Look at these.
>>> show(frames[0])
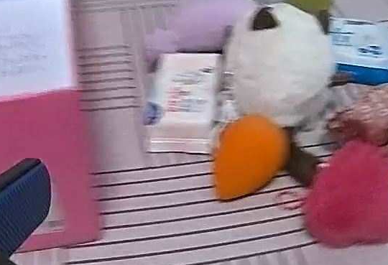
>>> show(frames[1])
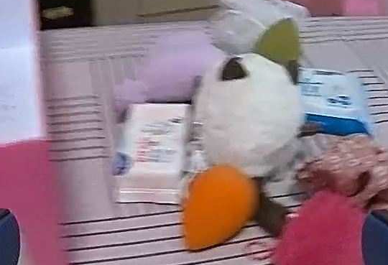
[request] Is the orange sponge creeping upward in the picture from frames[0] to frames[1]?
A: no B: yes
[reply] A
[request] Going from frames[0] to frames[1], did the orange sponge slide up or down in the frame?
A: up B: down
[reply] B
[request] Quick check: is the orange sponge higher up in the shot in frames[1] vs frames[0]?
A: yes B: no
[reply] B
